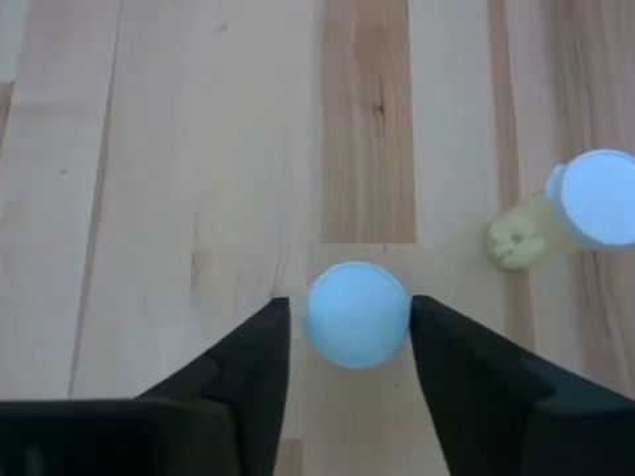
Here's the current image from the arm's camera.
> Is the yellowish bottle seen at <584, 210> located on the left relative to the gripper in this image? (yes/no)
no
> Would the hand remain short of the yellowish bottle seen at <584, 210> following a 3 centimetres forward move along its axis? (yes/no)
no
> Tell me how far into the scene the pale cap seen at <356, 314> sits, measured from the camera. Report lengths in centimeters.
10.5 centimetres
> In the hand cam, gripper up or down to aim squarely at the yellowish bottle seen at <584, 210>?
up
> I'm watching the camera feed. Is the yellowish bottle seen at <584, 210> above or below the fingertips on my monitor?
above
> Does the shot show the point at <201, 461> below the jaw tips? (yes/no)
yes
